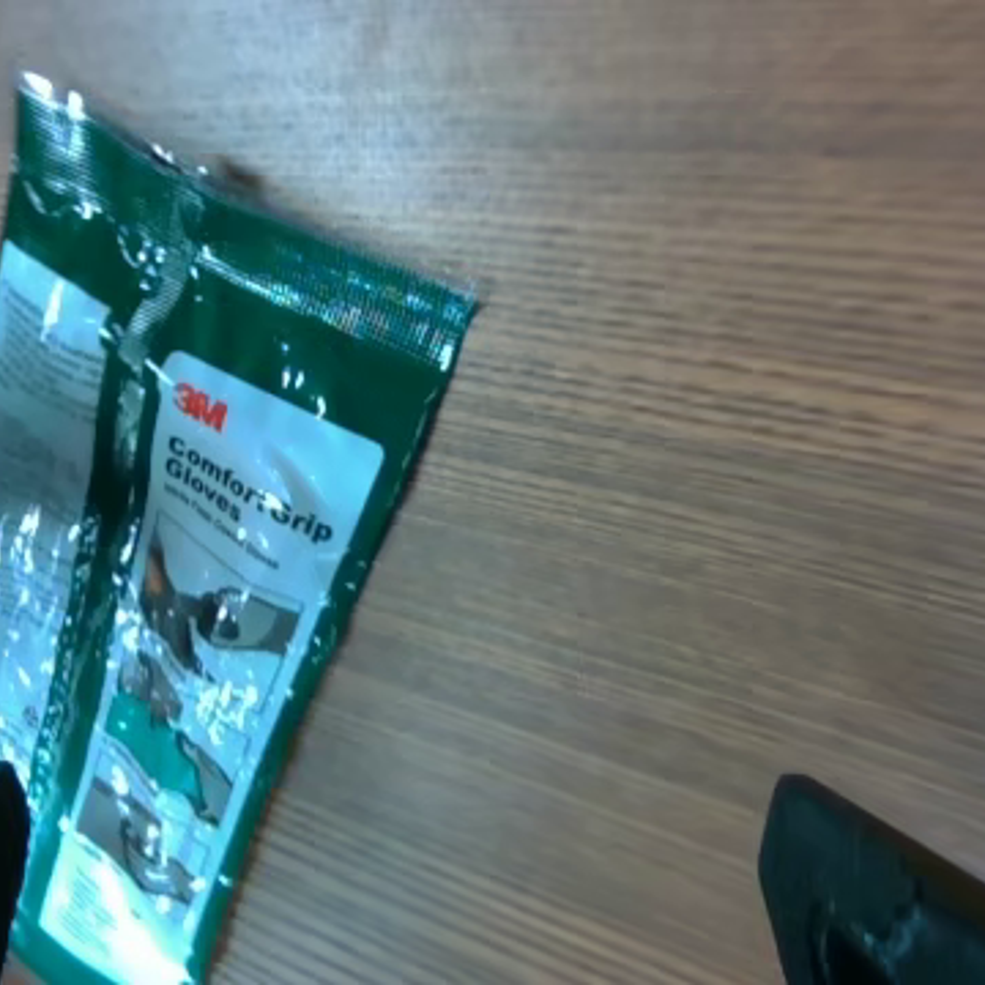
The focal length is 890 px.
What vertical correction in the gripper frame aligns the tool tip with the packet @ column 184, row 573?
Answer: down 5.6 centimetres
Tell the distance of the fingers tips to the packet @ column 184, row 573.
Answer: about 17.0 centimetres
